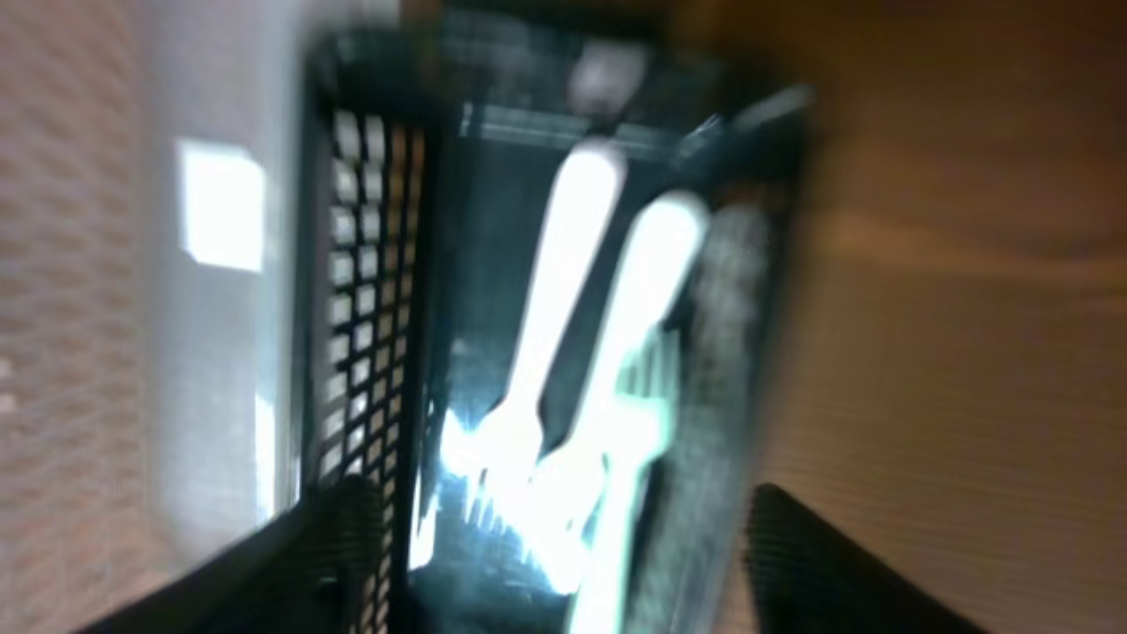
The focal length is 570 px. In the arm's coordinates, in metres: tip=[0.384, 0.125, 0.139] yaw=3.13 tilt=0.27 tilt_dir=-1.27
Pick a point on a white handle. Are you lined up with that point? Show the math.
White handle: at (592, 169)
Going straight down, the gripper lands at: (589, 340)
Gap right in the image ≈ 0.000 m
Gap up in the image ≈ 0.067 m
Image right, in the arm's axes = (cos(yaw), sin(yaw)) = (cos(3.13), sin(3.13)) = (-1.000, 0.012)
Image up, in the arm's axes = (-sin(yaw), cos(yaw)) = (-0.012, -1.000)
Move = gap right × image right + gap up × image up = 0.000 × (-1.000, 0.012) + 0.067 × (-0.012, -1.000) = (-0.001, -0.067) m
New position = tip + move = (0.384, 0.125) + (-0.001, -0.067) = (0.383, 0.058) m
Length of the move = √((-0.001)² + (-0.067)²) = 0.067 m
Lined up (within 0.02 m)? 0.067 ≥ 0.02, so no
